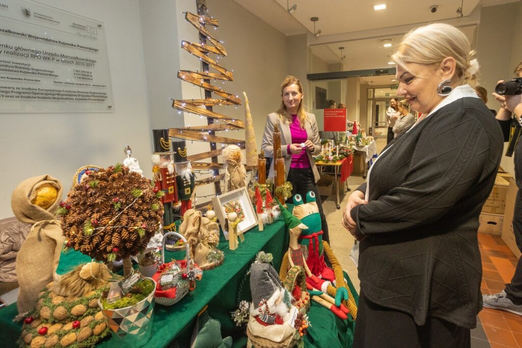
which nearer the nutcracker figure at (165, 174) or the gold cone ornament = nutcracker figure
depth reading for the dark suit jacket sleeve at (429, 177) (feet) = 3
measured depth of the pine cone ball (feet) = 3
the spot at pixel (33, 13) z-depth (feet) = 7
closer one (the spot at pixel (434, 137), the spot at pixel (125, 116)) = spot at pixel (434, 137)
